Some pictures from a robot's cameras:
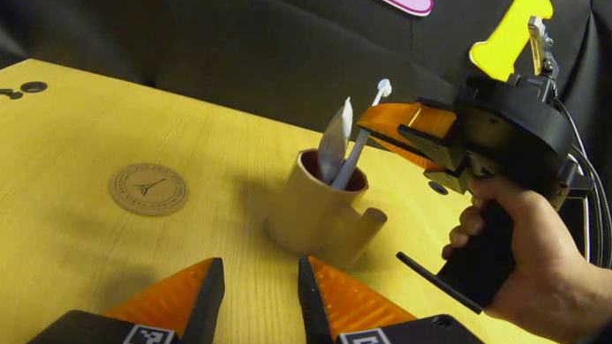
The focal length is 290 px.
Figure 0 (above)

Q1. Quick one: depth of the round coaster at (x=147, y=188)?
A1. 27.7cm

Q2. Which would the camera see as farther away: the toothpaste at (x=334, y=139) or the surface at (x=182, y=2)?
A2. the surface at (x=182, y=2)

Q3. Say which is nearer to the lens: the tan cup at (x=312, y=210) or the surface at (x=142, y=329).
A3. the surface at (x=142, y=329)

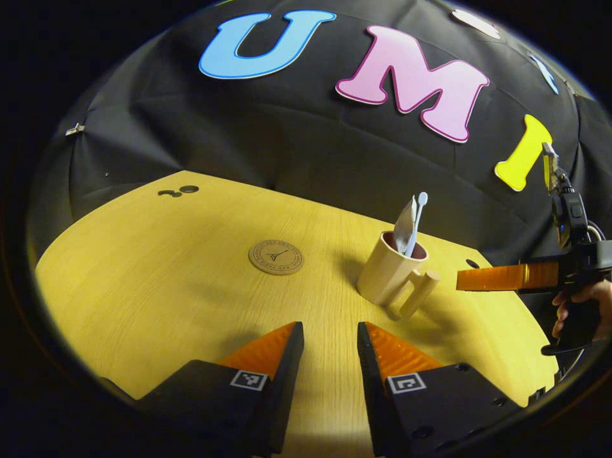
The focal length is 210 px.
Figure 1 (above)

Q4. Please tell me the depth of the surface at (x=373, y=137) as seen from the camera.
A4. 41.2cm

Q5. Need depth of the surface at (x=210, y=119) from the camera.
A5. 43.1cm

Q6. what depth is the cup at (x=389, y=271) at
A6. 25.5cm

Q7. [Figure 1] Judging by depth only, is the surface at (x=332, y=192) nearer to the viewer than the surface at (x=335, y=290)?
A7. nope

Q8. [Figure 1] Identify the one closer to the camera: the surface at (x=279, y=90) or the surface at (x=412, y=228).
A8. the surface at (x=412, y=228)

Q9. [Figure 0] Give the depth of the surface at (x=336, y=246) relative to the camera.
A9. 27.4cm

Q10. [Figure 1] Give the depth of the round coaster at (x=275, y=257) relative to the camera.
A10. 32.6cm

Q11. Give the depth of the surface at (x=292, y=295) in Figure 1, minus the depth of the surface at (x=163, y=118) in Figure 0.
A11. -14.6cm

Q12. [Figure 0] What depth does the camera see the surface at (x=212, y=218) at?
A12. 28.7cm

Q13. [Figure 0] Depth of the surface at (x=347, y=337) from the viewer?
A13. 8.1cm

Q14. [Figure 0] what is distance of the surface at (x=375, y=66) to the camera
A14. 47.6cm

